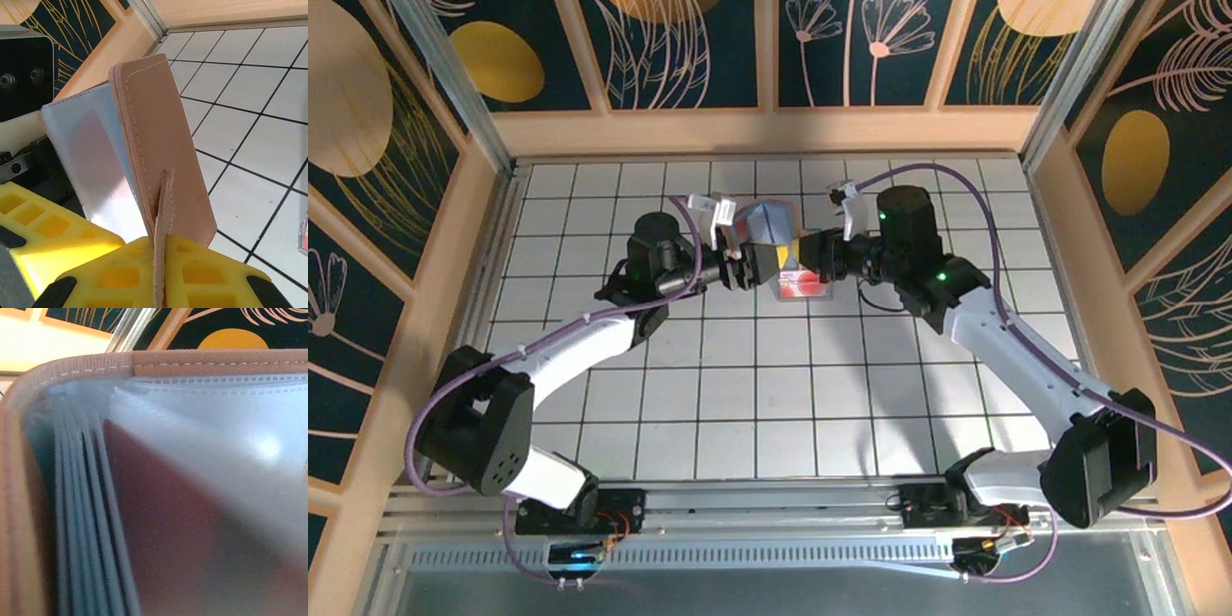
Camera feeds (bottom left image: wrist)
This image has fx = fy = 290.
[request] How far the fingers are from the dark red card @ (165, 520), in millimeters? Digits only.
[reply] 30
